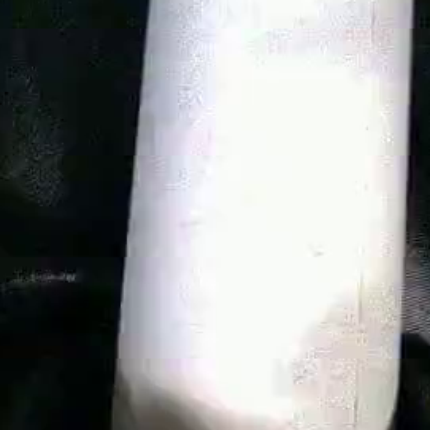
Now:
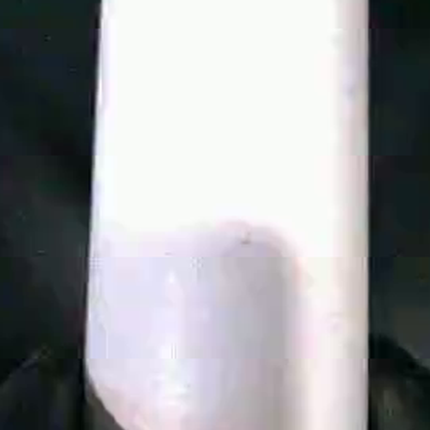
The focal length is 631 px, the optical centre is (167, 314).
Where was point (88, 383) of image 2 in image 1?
moved
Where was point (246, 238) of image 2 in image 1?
moved
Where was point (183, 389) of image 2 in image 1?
moved
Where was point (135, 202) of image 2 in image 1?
moved
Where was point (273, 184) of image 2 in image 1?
moved
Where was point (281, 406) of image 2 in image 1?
moved
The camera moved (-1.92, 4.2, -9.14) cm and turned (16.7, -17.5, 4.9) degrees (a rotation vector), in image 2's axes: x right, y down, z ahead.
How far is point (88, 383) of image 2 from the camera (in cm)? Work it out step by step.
Same point in image 1: it moved, so can't triangulate
Depth by eye ≈ 9.3 cm
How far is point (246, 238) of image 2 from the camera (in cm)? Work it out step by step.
Same point in image 1: it moved, so can't triangulate
Depth by eye ≈ 8.3 cm
